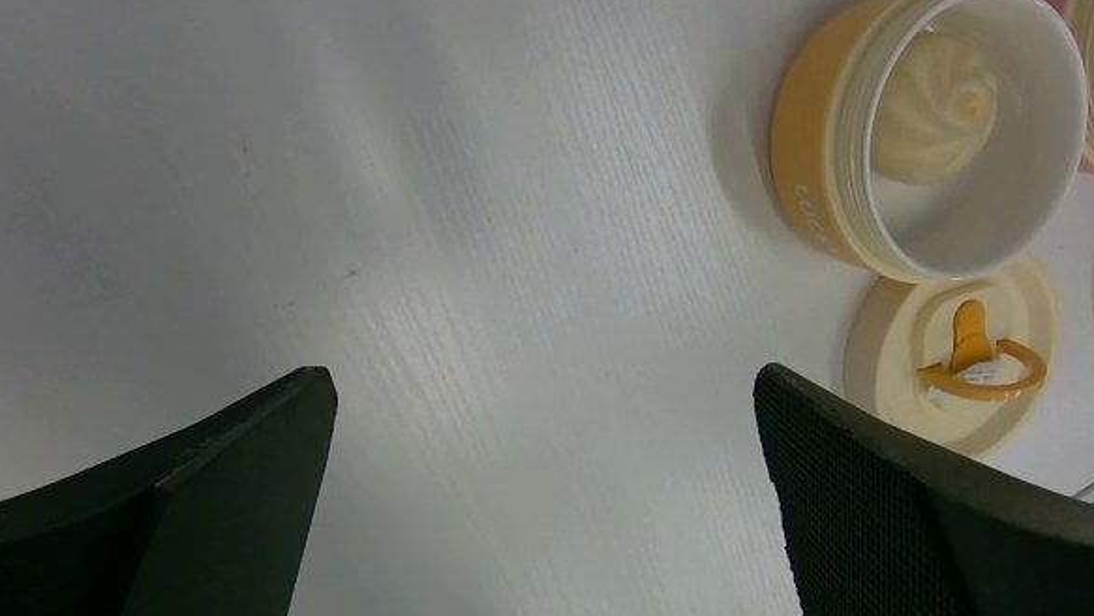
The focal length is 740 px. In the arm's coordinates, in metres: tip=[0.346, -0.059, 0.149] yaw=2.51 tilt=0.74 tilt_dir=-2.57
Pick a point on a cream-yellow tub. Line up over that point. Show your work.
Cream-yellow tub: at (927, 130)
Going straight down, the gripper lands at: (433, 281)
Gap right in the picture ≈ 0.184 m
Gap up in the picture ≈ 0.053 m
Picture right, in the arm's axes = (cos(yaw), sin(yaw)) = (cos(2.51), sin(2.51)) = (-0.807, 0.590)
Picture up, in the arm's axes = (-sin(yaw), cos(yaw)) = (-0.590, -0.807)
Move = gap right × picture right + gap up × picture up = 0.184 × (-0.807, 0.590) + 0.053 × (-0.590, -0.807) = (-0.180, 0.066) m
Goal = tip + move = (0.346, -0.059) + (-0.180, 0.066) = (0.166, 0.007) m
Length of the move = √((-0.180)² + 0.066²) = 0.192 m
Lined up before moving (within 0.02 m)? 0.192 ≥ 0.02, so no
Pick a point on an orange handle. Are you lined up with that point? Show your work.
Orange handle: at (956, 352)
Going straight down, the gripper lands at: (433, 281)
Gap right in the picture ≈ 0.244 m
Gap up in the picture ≈ -0.048 m
Picture right, in the arm's axes = (cos(yaw), sin(yaw)) = (cos(2.51), sin(2.51)) = (-0.807, 0.590)
Picture up, in the arm's axes = (-sin(yaw), cos(yaw)) = (-0.590, -0.807)
Move = gap right × picture right + gap up × picture up = 0.244 × (-0.807, 0.590) + (-0.048) × (-0.590, -0.807) = (-0.169, 0.183) m
Goal = tip + move = (0.346, -0.059) + (-0.169, 0.183) = (0.177, 0.124) m
Length of the move = √((-0.169)² + 0.183²) = 0.249 m
Lined up (within 0.02 m)? 0.249 ≥ 0.02, so no
